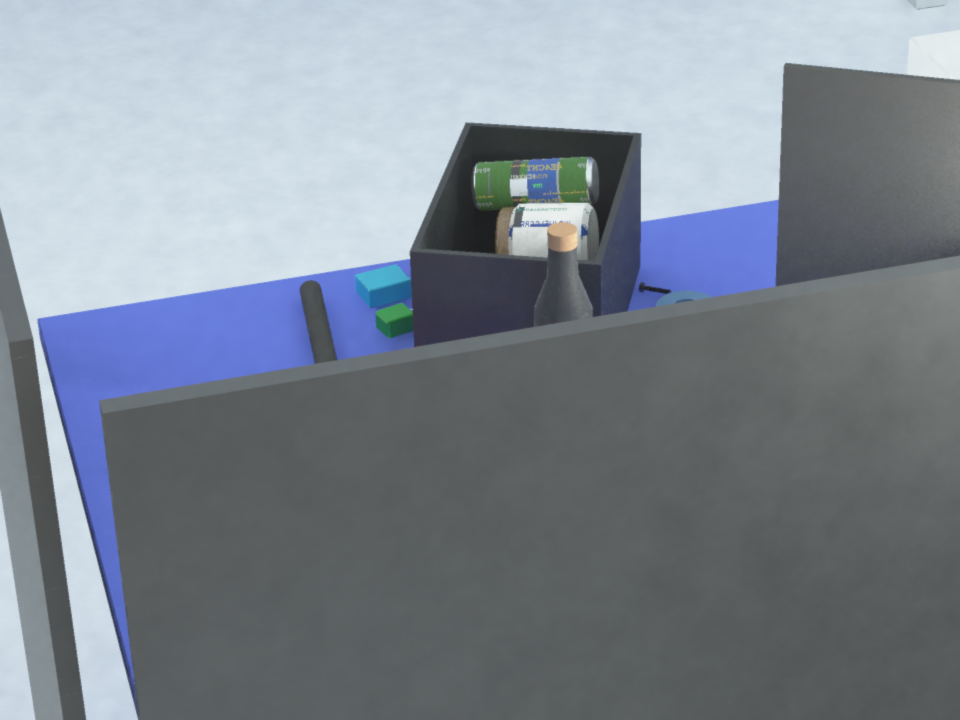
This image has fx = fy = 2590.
<question>Give me the direct distance from the plug at 394,320 to the can at 534,182.</question>
<answer>0.22 m</answer>
<question>How far away from the viewer does the plug sit?</question>
<answer>2.85 m</answer>
<question>Need depth of the can from the camera.</question>
<answer>2.82 m</answer>
